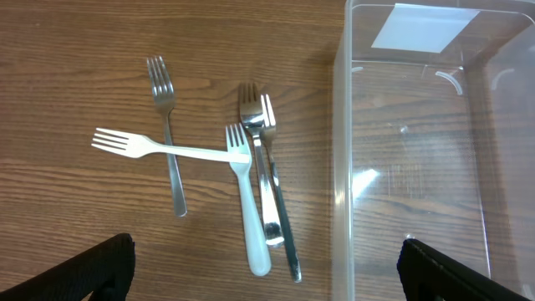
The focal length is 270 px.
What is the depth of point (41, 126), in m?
0.315
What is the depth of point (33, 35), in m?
0.345
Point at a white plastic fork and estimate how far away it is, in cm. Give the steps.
Location: (132, 145)
Edges: (93, 138), (228, 162)
Span in the image = √((228 - 93)² + (162 - 138)²) = 137 px
Physical span ≈ 16.0 cm
Distance = focal length · physical span / span in the image = 270 · 16.0 / 137 = 31.5 cm
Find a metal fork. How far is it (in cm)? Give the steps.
Location: (252, 114)
Edges: (246, 83), (274, 247)
Span in the image = √((274 - 246)² + (247 - 83)²) = 166 px
Physical span ≈ 18.8 cm
Distance = focal length · physical span / span in the image = 270 · 18.8 / 166 = 30.6 cm
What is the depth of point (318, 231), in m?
0.287
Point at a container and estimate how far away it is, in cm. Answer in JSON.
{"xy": [433, 82], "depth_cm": 32.9}
